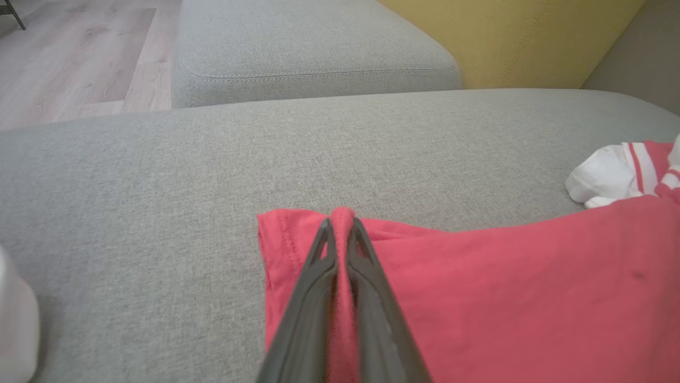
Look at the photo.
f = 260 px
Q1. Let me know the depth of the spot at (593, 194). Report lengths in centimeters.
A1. 18 centimeters

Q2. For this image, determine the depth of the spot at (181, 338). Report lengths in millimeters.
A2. 117 millimeters

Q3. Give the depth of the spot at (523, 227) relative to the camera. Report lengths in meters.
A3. 0.17 meters

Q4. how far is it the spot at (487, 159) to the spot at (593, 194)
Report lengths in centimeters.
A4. 8 centimeters

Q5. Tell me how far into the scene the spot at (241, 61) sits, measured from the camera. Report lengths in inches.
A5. 16 inches

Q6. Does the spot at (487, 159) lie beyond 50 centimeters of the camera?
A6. no

